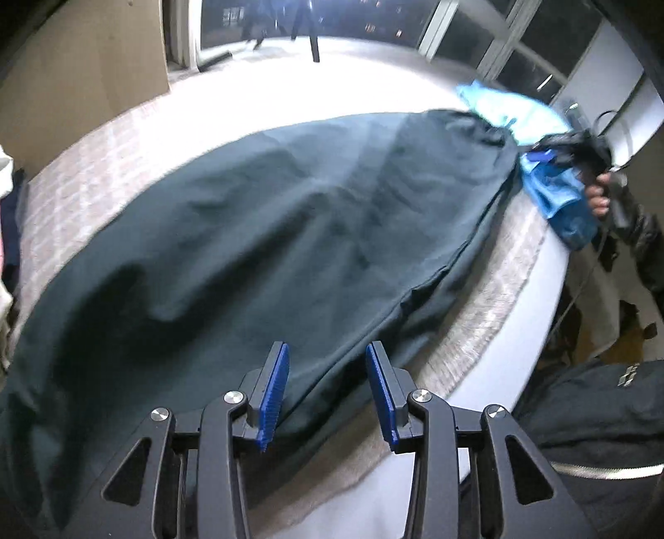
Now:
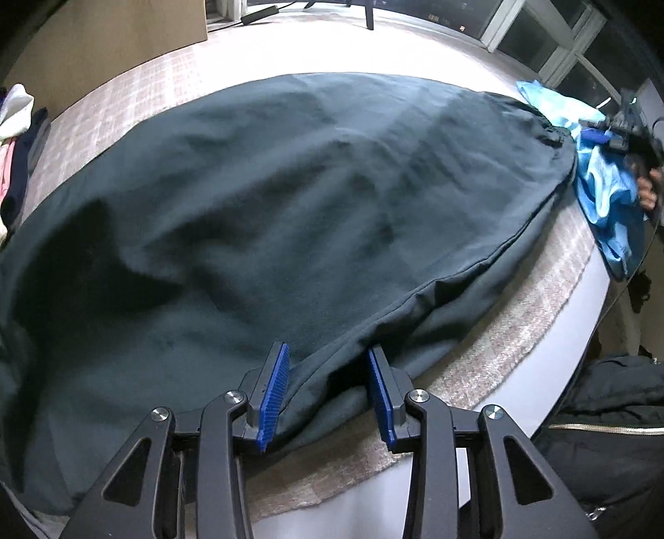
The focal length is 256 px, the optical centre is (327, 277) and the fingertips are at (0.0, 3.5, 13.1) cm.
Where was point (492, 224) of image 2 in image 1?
[446, 234]
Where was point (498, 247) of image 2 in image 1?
[455, 253]
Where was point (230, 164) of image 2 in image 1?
[232, 223]
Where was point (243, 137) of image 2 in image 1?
[238, 198]
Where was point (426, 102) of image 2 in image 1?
[378, 138]
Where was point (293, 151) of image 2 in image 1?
[281, 206]
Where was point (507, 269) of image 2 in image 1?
[464, 268]
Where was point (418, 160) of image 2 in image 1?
[378, 195]
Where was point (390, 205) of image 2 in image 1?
[361, 238]
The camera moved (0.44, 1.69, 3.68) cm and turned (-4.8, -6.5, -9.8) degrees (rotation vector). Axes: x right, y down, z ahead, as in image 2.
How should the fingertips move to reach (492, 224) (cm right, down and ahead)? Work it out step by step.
In image 1: (446, 234)
Lens distortion: too large to triangulate
Depth by eye ≈ 16.3 cm
Right of the camera ≈ 12.7 cm
Down from the camera ≈ -4.1 cm
Offset = (right, down, depth) - fingertips = (12.7, -4.1, 16.3) - (0.0, 3.5, 13.1) = (12.7, -7.6, 3.2) cm
Is that point where the fingertips would close? no
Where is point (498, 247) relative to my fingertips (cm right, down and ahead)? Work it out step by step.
In image 1: (455, 253)
Lens distortion: too large to triangulate
Depth by eye ≈ 14.7 cm
Right of the camera ≈ 11.8 cm
Down from the camera ≈ -2.1 cm
Offset = (right, down, depth) - fingertips = (11.8, -2.1, 14.7) - (0.0, 3.5, 13.1) = (11.8, -5.6, 1.6) cm
Is that point where the fingertips would close? no
